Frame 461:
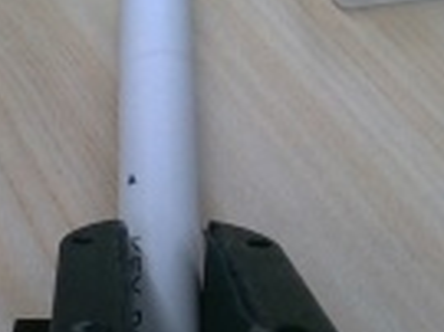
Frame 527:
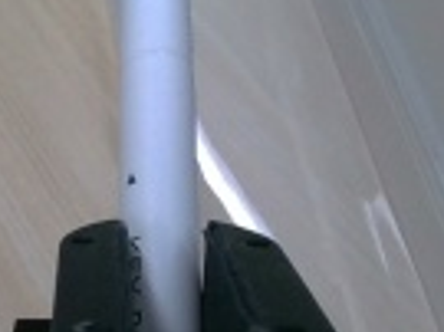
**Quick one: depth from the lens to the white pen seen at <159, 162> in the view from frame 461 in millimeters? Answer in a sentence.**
The camera is 98 mm from the white pen seen at <159, 162> in the view from frame 461.

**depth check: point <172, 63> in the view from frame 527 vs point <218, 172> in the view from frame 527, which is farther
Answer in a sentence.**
Point <218, 172> in the view from frame 527 lies farther out.

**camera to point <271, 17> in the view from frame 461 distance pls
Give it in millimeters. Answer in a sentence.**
Point <271, 17> in the view from frame 461 sits about 145 mm away.

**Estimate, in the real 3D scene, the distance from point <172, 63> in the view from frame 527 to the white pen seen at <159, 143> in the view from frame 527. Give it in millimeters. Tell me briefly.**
Looks like 15 mm.

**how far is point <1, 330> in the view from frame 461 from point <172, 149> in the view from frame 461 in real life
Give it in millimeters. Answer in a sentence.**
My estimate is 41 mm.

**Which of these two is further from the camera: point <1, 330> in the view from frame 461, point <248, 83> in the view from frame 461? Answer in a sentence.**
That's point <248, 83> in the view from frame 461.

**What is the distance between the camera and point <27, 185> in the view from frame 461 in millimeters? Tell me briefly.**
Estimated at 120 mm.

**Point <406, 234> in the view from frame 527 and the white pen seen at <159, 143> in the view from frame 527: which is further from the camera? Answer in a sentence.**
Point <406, 234> in the view from frame 527, it's more distant.

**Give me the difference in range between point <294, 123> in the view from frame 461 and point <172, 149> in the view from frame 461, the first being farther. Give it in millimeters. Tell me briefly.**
Looks like 35 mm.

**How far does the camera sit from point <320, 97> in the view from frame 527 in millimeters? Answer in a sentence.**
That's 228 mm.

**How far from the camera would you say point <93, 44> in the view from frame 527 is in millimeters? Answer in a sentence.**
That's 225 mm.

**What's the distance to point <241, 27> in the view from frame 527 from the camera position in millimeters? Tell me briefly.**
Approximately 239 mm.

